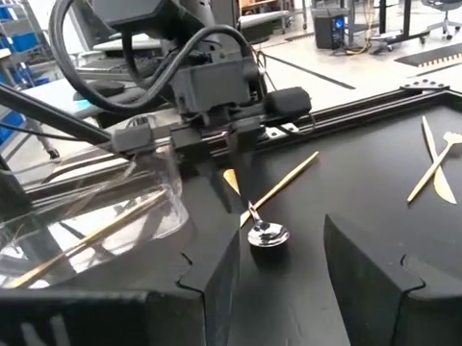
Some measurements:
what's the forward distance to the gold stick seen at (283, 183) from the fingertips along the tool axis
(in cm)
Answer: Approximately 28.8 centimetres
does the gripper need to shift right to line up with the gold stick seen at (283, 183)
Yes or no?
Answer: Yes
